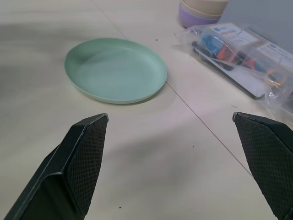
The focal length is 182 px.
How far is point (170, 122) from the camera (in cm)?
30.8
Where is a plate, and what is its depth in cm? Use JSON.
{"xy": [114, 69], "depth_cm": 36.9}
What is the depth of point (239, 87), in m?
0.417
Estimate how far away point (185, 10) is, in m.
0.508
